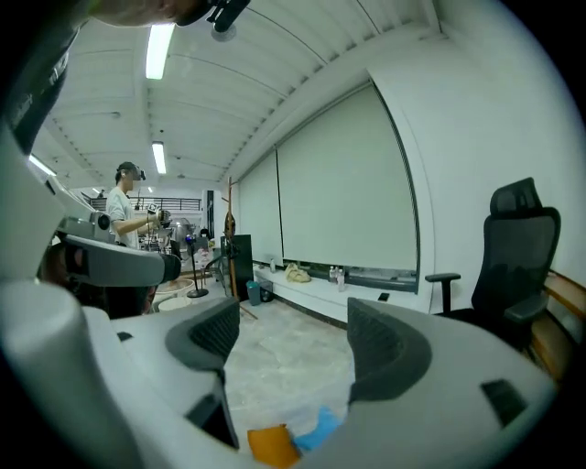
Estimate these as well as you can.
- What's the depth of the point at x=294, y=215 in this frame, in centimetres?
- Depth: 189.4 cm.
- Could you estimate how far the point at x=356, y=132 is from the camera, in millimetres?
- It's 1144 mm away.
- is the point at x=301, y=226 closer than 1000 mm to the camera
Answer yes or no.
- no
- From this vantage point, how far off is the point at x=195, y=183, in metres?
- Depth: 3.590 m.
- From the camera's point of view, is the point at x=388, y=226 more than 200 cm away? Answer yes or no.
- no
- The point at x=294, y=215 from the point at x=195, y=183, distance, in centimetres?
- About 363.9 cm.
